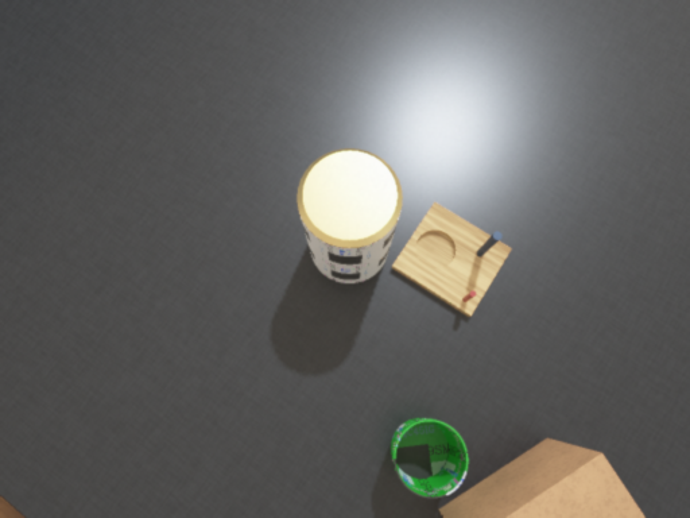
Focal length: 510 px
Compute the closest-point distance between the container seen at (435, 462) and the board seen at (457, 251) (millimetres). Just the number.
88

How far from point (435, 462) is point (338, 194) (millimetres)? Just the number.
219

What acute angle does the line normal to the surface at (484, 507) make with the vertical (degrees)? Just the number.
90

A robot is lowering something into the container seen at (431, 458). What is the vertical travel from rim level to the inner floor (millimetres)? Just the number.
52

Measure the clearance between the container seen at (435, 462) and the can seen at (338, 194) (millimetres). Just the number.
113

